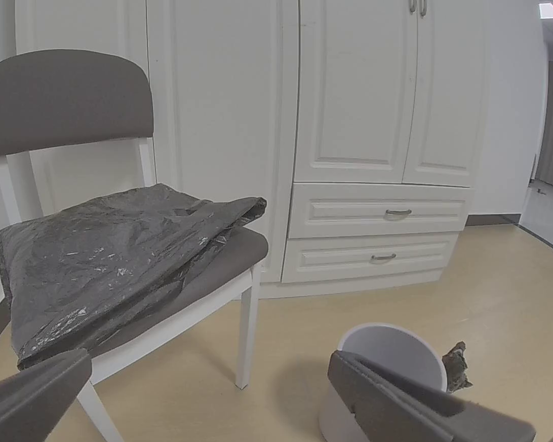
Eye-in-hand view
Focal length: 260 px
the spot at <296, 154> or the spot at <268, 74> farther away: The spot at <296, 154>
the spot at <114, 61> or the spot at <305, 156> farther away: The spot at <305, 156>
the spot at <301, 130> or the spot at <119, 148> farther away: The spot at <301, 130>
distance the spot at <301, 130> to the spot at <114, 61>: 51.4cm
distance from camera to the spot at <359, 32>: 66.5cm
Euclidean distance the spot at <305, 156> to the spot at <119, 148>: 53.0cm
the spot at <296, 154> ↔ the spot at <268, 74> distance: 23.4cm
